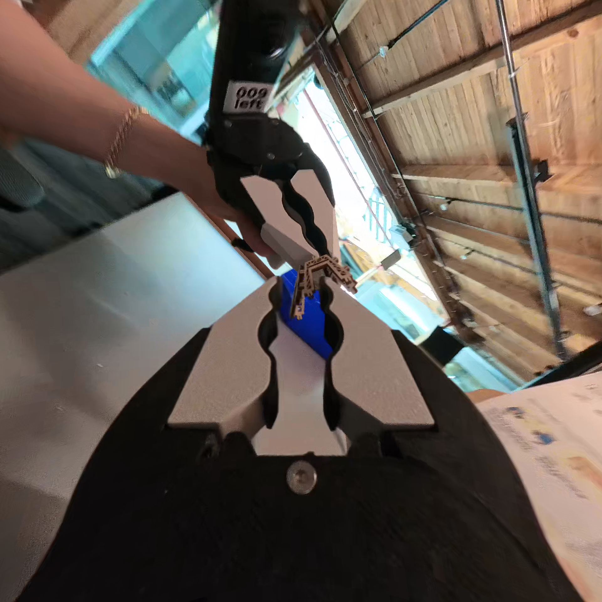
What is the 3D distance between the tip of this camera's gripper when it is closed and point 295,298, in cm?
1.8

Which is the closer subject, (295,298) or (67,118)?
(295,298)

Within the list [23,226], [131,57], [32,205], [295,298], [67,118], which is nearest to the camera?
[295,298]

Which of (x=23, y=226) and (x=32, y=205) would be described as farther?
(x=23, y=226)

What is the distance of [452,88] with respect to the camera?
9.955 feet

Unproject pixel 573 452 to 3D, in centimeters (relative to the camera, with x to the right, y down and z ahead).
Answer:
(41.9, 23.3, 38.7)

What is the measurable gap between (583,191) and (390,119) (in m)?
3.204

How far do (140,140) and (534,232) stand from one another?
3914 millimetres

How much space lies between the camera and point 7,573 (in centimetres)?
9.4

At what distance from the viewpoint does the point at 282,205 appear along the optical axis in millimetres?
181

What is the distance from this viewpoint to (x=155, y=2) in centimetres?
355.5

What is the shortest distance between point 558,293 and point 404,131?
11.630 feet

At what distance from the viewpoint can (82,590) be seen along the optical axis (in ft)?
0.122

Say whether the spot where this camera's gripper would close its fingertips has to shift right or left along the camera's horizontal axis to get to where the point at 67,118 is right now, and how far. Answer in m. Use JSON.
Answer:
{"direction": "left", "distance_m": 0.182}

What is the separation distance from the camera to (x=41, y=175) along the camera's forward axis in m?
1.252

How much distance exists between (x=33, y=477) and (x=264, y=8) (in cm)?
25.9

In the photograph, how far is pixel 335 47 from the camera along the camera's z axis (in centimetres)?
409.2

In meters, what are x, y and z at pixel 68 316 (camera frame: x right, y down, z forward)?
(-0.164, 0.011, 0.178)

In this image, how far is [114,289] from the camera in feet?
0.758

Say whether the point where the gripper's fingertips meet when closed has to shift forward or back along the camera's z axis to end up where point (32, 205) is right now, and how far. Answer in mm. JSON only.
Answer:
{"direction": "forward", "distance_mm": 123}

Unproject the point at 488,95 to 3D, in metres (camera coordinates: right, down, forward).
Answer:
(2.026, -2.226, 2.731)

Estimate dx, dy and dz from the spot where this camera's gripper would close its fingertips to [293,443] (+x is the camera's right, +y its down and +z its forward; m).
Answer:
(-0.009, 0.192, 0.161)

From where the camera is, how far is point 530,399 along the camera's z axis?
467mm

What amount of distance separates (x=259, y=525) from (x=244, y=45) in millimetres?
220

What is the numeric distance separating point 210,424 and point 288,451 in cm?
27.3

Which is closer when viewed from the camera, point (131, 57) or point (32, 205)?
point (32, 205)

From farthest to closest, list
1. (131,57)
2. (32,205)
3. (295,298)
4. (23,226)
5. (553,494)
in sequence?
(131,57) > (23,226) > (553,494) > (32,205) > (295,298)
